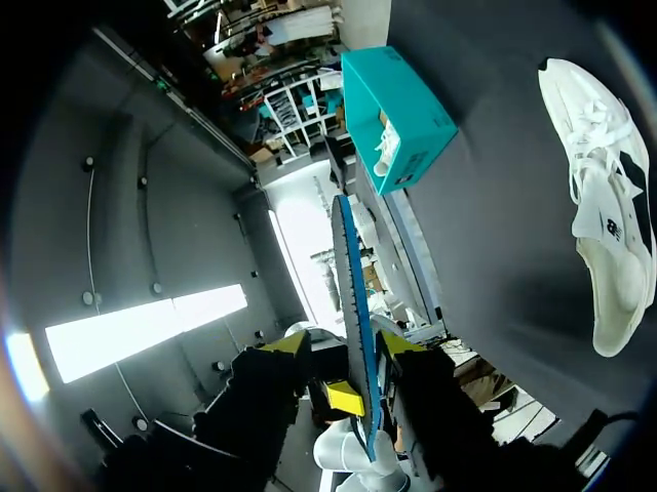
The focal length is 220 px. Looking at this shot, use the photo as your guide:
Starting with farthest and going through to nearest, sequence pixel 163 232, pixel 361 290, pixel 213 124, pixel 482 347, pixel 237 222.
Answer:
pixel 237 222, pixel 213 124, pixel 163 232, pixel 482 347, pixel 361 290

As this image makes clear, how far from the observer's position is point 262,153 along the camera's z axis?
426.9cm

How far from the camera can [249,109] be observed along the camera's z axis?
8.335 feet

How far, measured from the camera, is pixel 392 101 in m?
0.340

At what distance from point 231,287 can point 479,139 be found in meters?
2.560

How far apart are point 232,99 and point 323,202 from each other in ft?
8.496

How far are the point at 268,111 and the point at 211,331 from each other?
3.531 metres

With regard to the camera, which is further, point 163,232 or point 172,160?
point 172,160

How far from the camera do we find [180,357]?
69.85 inches

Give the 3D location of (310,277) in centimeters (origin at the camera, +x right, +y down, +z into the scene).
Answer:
(-78.3, 57.2, 484.8)

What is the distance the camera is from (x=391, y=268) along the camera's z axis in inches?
77.98

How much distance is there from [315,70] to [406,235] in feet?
9.595

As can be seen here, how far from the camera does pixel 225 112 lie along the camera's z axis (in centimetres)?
246.7

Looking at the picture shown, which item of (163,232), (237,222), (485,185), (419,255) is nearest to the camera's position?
(485,185)

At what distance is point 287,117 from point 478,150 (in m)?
3.801

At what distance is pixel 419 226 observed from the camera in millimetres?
832

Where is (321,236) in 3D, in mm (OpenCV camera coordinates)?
(-519, -358, 4826)

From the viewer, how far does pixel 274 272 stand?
4840 millimetres

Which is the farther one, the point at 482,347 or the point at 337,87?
the point at 337,87

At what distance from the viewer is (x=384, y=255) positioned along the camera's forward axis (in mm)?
2103

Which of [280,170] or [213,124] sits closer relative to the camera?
[213,124]

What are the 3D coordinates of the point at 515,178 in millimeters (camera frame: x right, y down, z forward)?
(275, -118, 252)

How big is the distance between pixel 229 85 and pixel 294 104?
3.760ft
